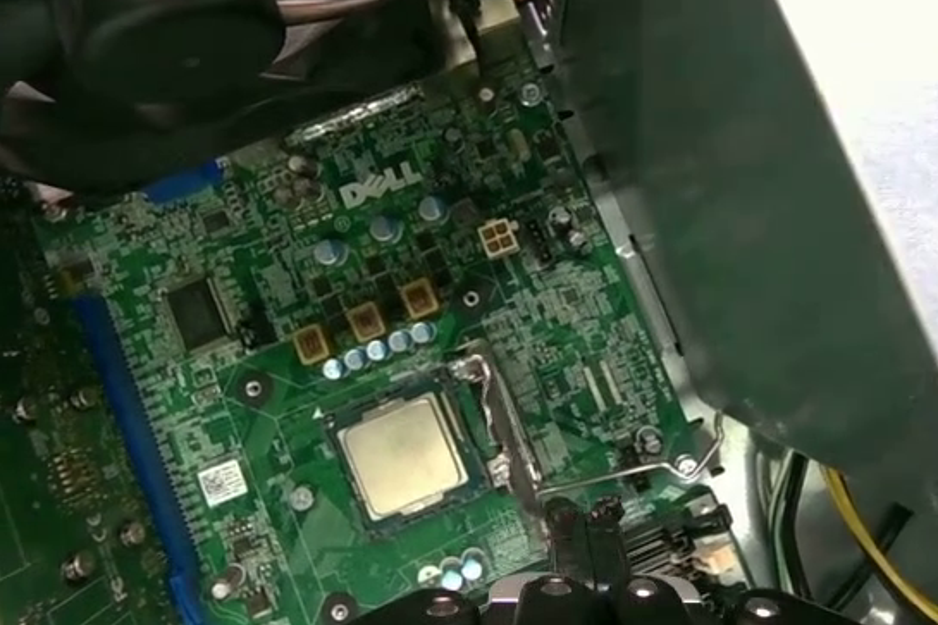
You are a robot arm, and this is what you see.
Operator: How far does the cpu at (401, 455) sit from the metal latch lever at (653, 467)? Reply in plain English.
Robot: Looks like 80 millimeters.
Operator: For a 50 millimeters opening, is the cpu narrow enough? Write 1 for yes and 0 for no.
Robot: 1
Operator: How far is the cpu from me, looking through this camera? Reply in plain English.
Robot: About 212 millimeters from the camera.
